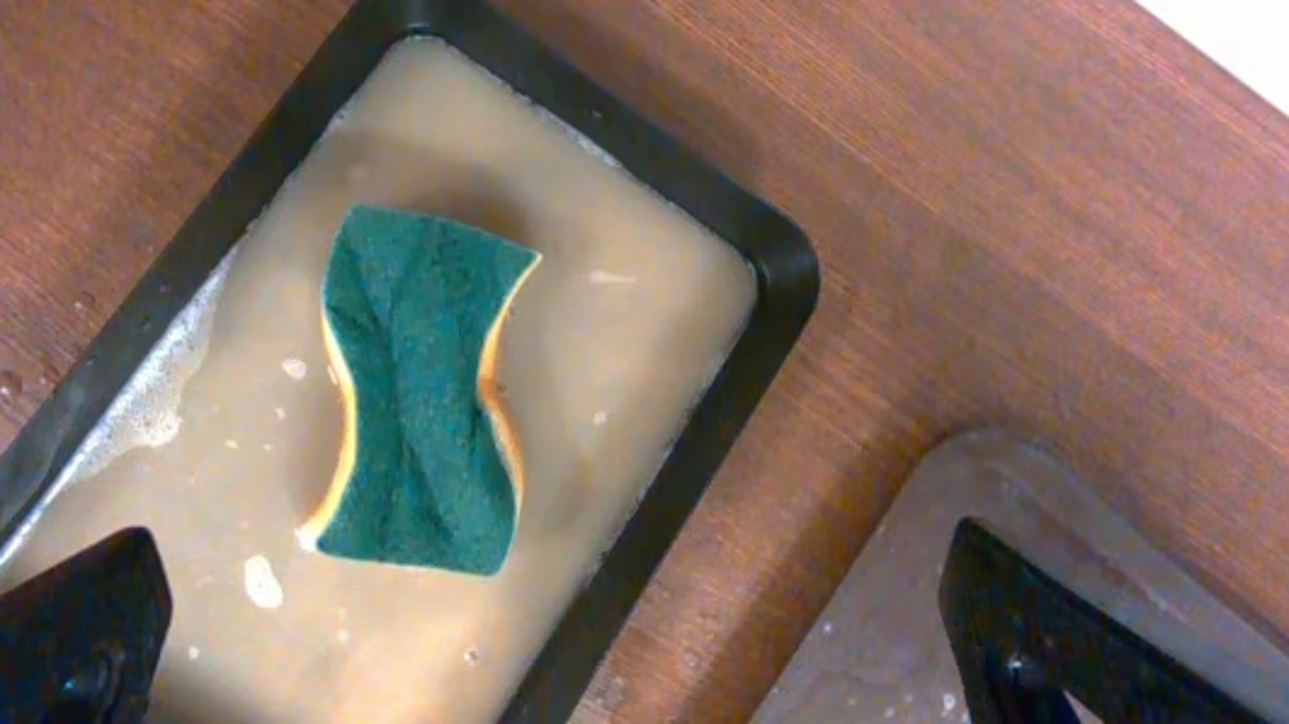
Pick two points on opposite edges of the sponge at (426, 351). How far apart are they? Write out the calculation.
Real size ≈ 11.3 cm
Edge pixels: (405, 564), (440, 219)
Size in the image = √((440 - 405)² + (564 - 219)²) = 347 px
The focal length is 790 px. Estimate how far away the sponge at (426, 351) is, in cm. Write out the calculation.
Depth = focal length × real size / size in the image = 790 × 11.3 / 347 = 25.7 cm
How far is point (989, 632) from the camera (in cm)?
8.5
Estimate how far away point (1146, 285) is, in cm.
34.9
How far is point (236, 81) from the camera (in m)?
0.29
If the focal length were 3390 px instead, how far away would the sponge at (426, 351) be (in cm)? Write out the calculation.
Depth = focal length × real size / size in the image = 3390 × 11.3 / 347 = 110.4 cm
